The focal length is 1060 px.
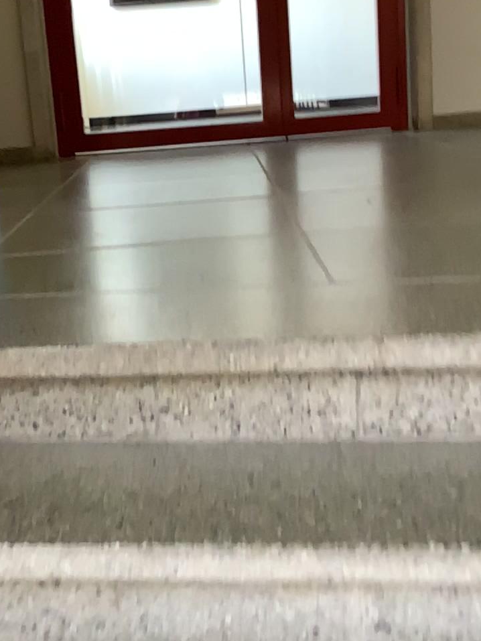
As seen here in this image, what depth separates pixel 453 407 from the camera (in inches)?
60.8

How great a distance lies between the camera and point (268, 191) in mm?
2989

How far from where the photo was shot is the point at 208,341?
154 cm

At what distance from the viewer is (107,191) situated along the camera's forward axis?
3.27 m

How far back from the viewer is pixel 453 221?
2.31 meters

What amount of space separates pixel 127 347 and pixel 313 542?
1.42ft

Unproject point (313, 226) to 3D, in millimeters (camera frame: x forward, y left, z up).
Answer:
(2378, -163, 211)

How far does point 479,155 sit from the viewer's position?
3.47 meters

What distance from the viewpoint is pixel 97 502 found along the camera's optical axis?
4.64ft

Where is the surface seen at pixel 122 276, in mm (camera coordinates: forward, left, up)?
(2024, 225, 84)

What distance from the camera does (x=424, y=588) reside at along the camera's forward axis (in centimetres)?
129

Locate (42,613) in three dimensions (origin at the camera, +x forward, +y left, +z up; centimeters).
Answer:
(140, 26, -38)

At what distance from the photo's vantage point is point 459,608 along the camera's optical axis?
1309mm
